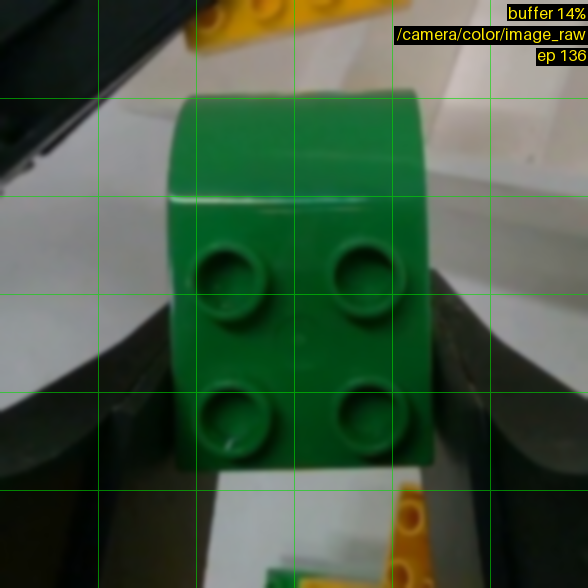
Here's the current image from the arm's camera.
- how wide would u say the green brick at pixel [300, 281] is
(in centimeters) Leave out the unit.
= 3.1
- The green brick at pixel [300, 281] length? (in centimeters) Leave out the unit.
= 4.6
